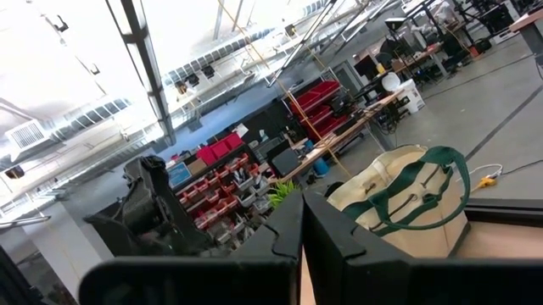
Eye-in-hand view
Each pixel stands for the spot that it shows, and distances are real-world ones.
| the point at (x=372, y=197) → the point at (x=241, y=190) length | 2.11 m |
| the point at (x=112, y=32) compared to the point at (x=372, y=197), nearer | the point at (x=372, y=197) |
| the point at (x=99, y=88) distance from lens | 3.48 m |
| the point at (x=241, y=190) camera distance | 2.40 m |
